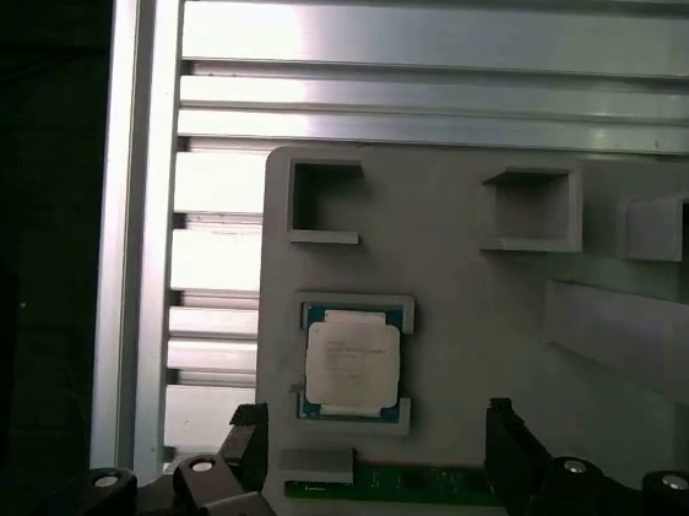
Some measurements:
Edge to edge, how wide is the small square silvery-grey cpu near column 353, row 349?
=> 4.3 cm
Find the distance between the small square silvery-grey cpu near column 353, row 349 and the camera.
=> 22.6 cm
